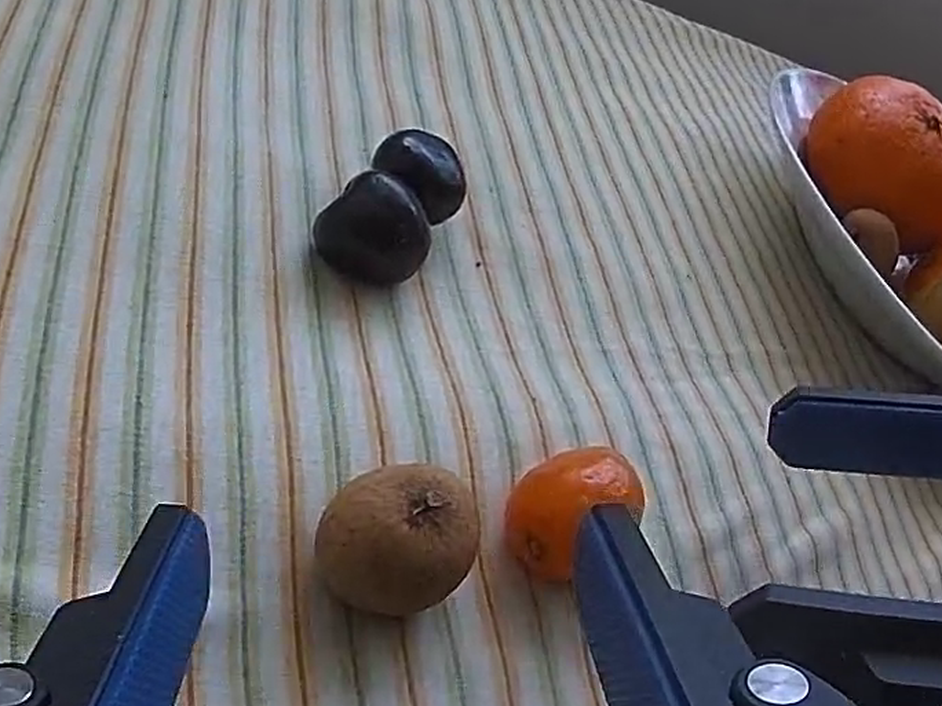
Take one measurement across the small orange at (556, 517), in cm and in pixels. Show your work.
Actual size ≈ 2.9 cm
Opposite edges: (513, 557), (623, 456)
Size in pixels = sqrt((623 - 513)^2 + (557 - 456)^2) = 149 px
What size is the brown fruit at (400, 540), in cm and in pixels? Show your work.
Actual size ≈ 2.7 cm
Opposite edges: (314, 540), (478, 540)
Size in pixels = 478 - 314 = 164 px
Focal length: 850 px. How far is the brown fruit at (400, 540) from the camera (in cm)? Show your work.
Depth = focal length * actual size / size in pixels = 850 * 2.7 / 164 = 14.0 cm
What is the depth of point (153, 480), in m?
0.14
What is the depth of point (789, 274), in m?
0.27
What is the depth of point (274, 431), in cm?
15.6
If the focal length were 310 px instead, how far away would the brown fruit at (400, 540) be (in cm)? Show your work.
Depth = focal length * actual size / size in pixels = 310 * 2.7 / 164 = 5.1 cm
